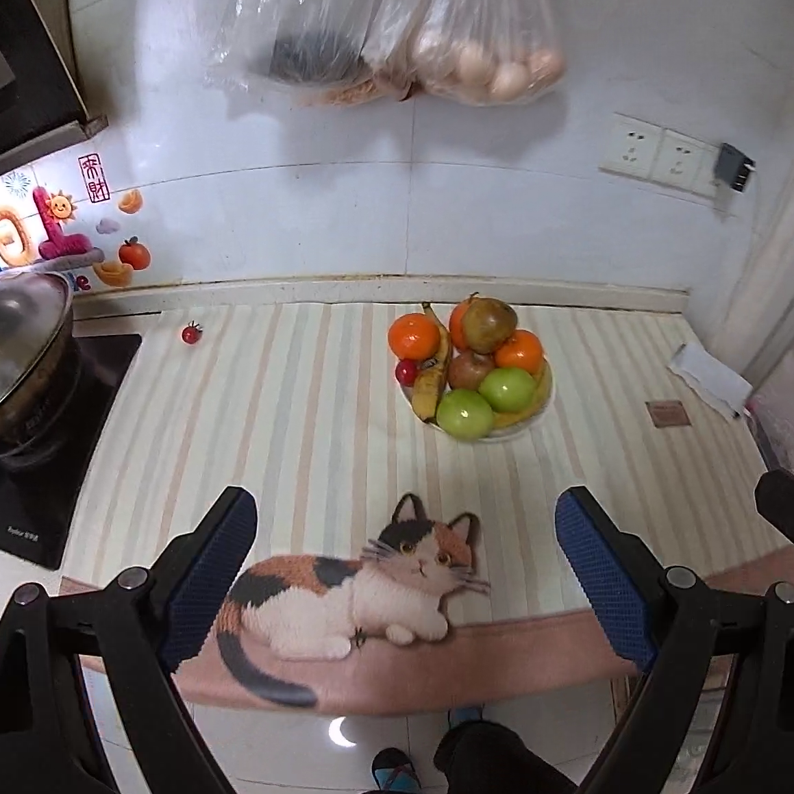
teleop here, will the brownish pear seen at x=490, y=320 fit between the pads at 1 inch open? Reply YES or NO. NO.
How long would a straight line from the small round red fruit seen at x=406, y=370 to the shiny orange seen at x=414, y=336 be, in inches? 1.7
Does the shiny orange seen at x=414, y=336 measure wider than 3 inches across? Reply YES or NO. NO.
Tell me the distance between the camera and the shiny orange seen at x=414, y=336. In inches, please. 20.3
